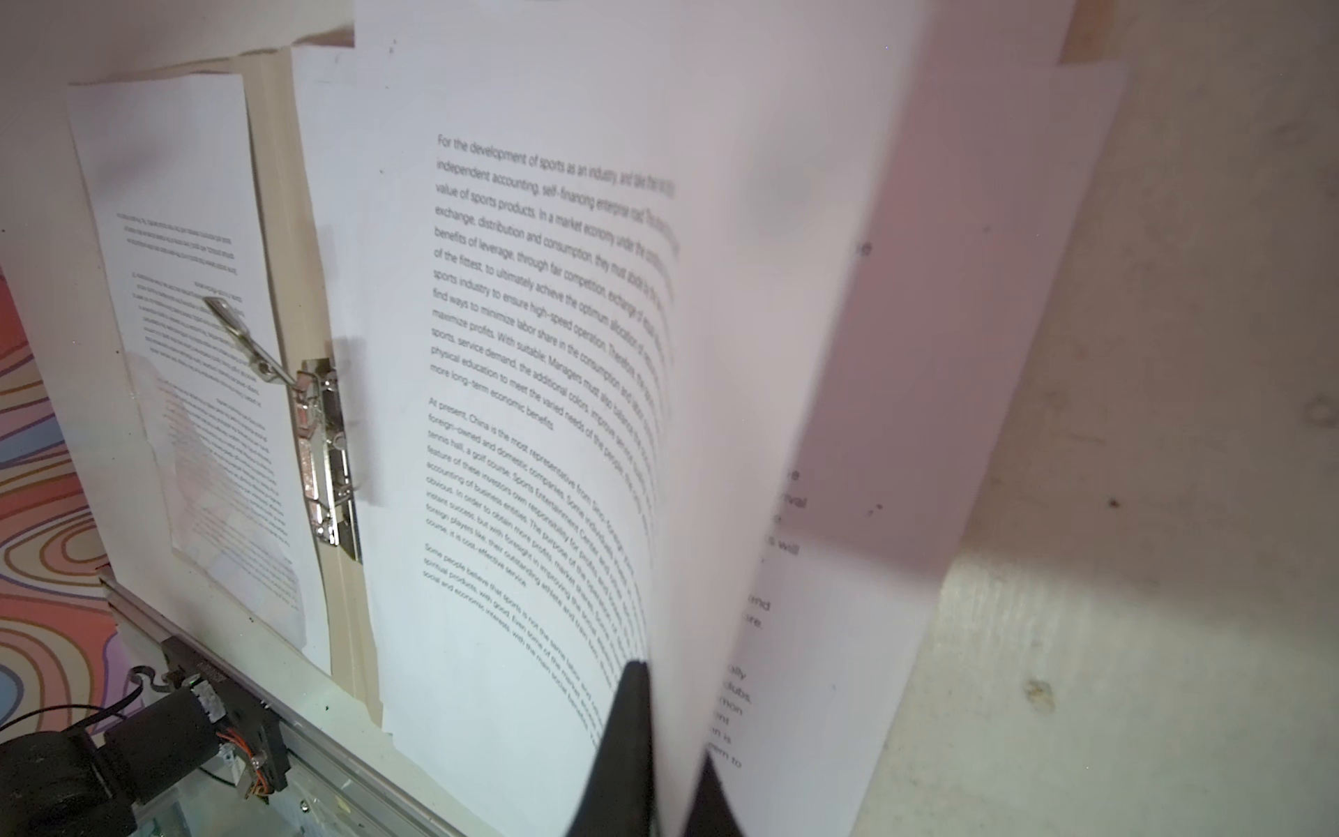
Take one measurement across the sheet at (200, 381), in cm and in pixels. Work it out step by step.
Real size ≈ 30.0 cm
Edge pixels: (153, 81), (235, 597)
Apparent size = √((235 - 153)² + (597 - 81)²) = 522 px
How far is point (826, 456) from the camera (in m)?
0.117
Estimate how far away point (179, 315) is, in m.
0.274
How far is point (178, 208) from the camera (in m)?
0.244
